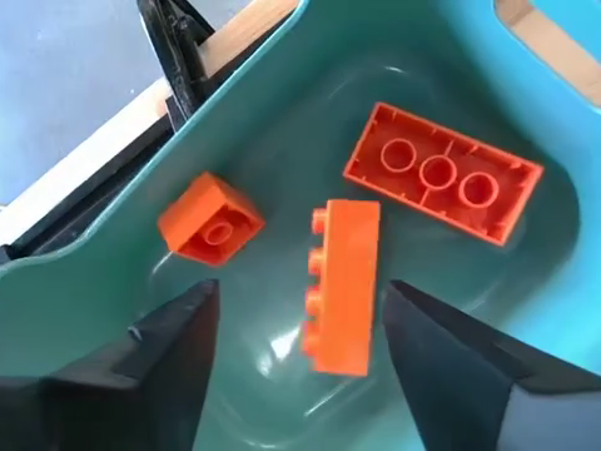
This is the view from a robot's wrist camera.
> To crop the square orange brick @ 210,219 out of the photo while keeping the oblong orange brick @ 344,287, which edge should you trim from: top or bottom? Format: JSON
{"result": "top"}
> Would the oblong orange brick @ 344,287 have to shift right in the image to move horizontally toward the square orange brick @ 210,219? Format: JSON
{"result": "no"}
> Printing this photo line by line beginning at the top, would the oblong orange brick @ 344,287 start printing earlier than the square orange brick @ 210,219? Format: JSON
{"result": "no"}
> Viewing this photo upside down, on which side of the oblong orange brick @ 344,287 does the square orange brick @ 210,219 appear: left or right? Format: JSON
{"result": "right"}
